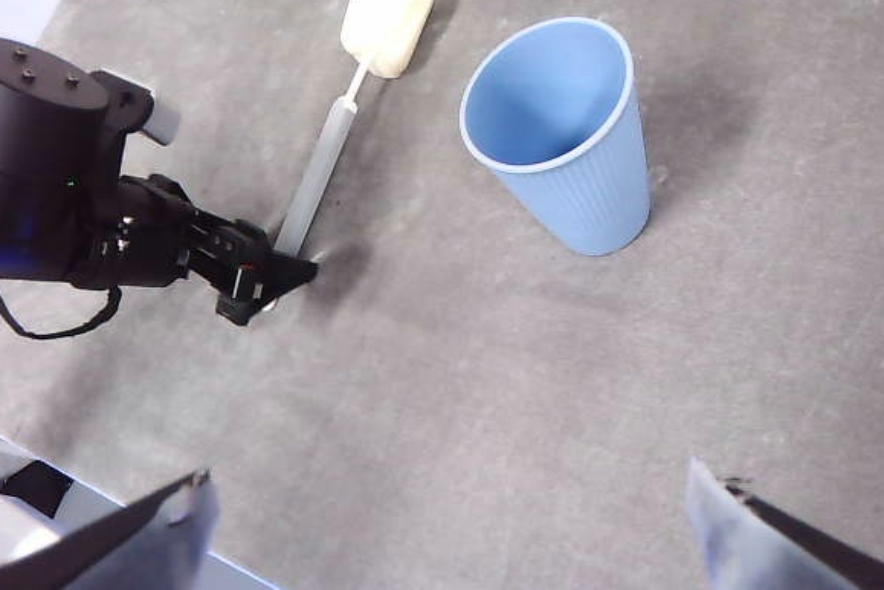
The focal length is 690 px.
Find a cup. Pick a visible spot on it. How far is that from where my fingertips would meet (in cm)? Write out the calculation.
Where the fingertips would meet: pixel (458, 488), depth ≈ 13.4 cm
Cup: pixel (550, 116), depth ≈ 37.3 cm
Ahead = object depth - fingertip depth = 37.3 - 13.4 = 23.9 cm
Right of the fingertips ≈ 4.9 cm
Down from the fingertips ≈ -15.5 cm
Total distance = √(ahead² + right² + down²) = √(23.9² + 4.9² + (-15.5)²) = 28.9 cm
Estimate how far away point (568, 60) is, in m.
0.34
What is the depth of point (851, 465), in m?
0.31
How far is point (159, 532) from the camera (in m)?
0.10
